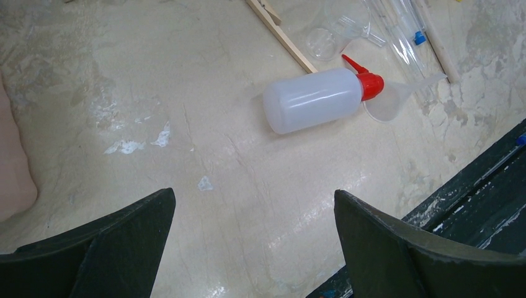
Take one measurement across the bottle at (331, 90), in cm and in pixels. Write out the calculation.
Actual size: about 14.3 cm
Opposite edges: (266, 116), (374, 74)
Apparent size = sqrt((374 - 266)^2 + (116 - 74)^2) = 116 px
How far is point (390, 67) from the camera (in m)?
0.38
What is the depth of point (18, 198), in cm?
22.8
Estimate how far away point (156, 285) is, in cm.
28.4
